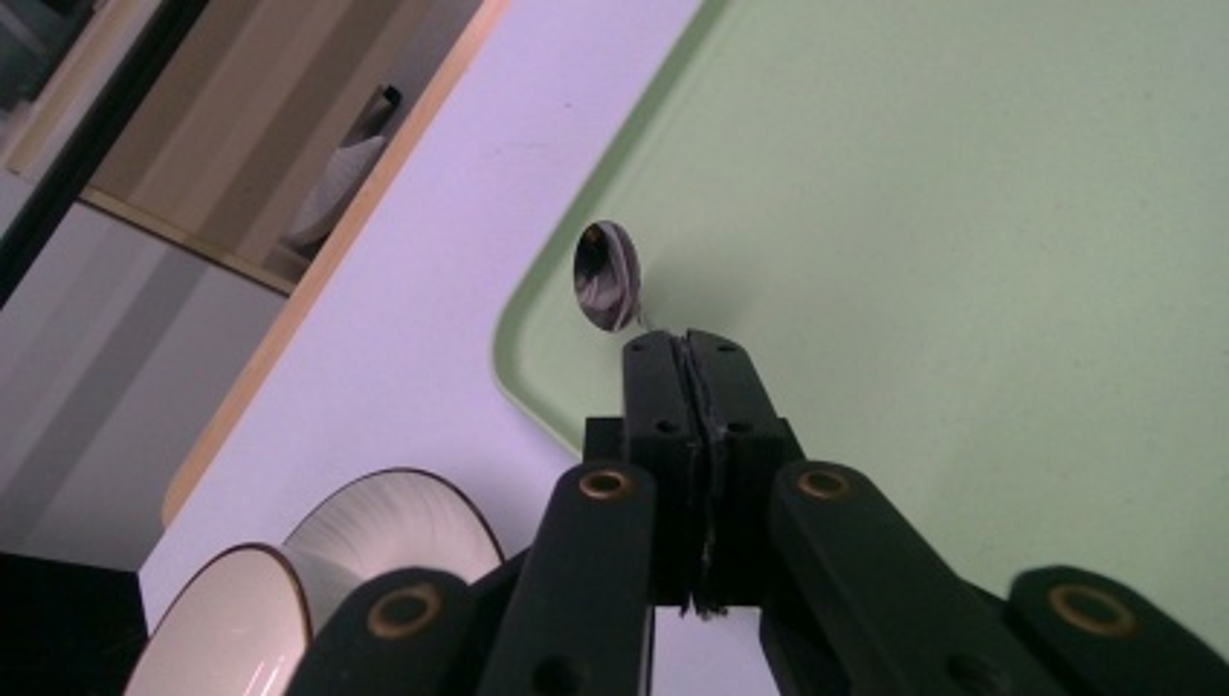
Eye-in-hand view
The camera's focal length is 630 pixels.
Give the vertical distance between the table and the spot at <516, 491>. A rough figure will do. ~0 cm
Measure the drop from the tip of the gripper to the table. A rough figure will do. ~9 cm
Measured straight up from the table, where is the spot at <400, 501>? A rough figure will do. ~2 cm
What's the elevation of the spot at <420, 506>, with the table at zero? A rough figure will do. ~2 cm
